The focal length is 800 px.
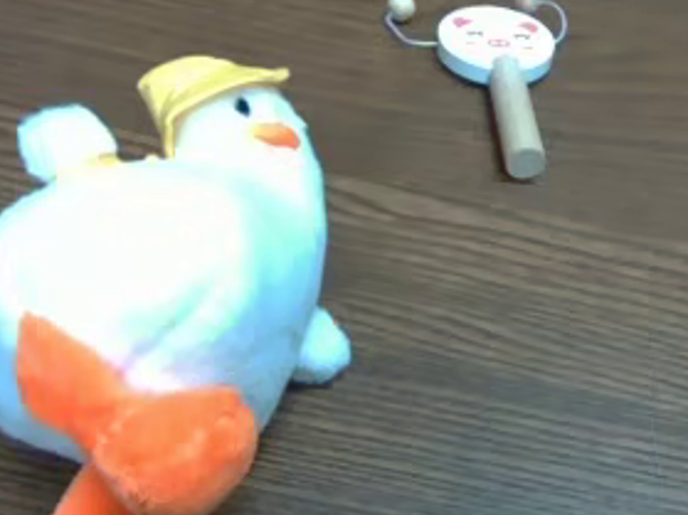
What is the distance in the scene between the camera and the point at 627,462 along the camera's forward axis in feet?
0.735

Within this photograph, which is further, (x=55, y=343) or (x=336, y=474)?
(x=336, y=474)

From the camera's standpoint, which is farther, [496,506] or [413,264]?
[413,264]

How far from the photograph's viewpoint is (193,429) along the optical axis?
167 mm

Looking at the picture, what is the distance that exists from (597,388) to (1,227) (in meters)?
0.167

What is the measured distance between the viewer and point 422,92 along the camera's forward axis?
33.0cm

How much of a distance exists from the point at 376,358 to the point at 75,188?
100 millimetres

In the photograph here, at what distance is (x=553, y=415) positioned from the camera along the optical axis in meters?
0.235

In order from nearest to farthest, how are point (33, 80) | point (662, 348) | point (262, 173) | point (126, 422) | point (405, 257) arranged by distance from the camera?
point (126, 422)
point (262, 173)
point (662, 348)
point (405, 257)
point (33, 80)

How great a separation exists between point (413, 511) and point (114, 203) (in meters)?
0.109

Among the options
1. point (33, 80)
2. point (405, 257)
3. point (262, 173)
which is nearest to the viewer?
point (262, 173)

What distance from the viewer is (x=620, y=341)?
25.1 cm

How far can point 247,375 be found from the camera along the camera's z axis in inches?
7.37

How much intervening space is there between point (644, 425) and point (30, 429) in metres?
0.165

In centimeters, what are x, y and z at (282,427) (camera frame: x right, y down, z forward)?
(-1.6, 4.8, 23.2)

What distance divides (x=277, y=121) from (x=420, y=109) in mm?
110

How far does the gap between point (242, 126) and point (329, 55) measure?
13.1 centimetres

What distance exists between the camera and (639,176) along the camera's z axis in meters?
0.302

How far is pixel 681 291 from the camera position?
26.5 centimetres

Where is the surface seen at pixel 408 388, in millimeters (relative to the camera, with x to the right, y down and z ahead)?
(20, 39, 240)

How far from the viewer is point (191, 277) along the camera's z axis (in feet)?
0.582

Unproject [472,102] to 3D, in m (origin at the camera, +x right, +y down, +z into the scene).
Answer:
(0.053, -0.063, 0.326)
